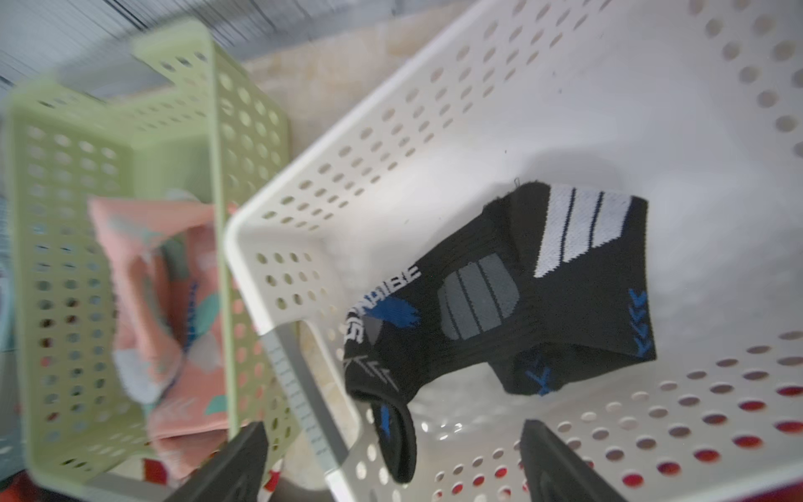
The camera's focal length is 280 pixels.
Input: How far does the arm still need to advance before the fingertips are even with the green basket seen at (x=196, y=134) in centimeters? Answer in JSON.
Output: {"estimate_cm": 22.5}
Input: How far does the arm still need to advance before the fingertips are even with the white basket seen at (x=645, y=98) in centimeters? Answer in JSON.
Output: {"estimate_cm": 13.3}
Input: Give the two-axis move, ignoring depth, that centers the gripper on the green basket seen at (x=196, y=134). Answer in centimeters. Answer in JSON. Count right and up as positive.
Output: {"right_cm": -19.1, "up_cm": 7.3}
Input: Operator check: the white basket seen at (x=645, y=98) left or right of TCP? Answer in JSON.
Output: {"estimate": "right"}
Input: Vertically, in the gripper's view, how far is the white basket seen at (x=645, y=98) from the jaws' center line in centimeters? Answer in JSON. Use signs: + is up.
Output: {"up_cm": 9.7}
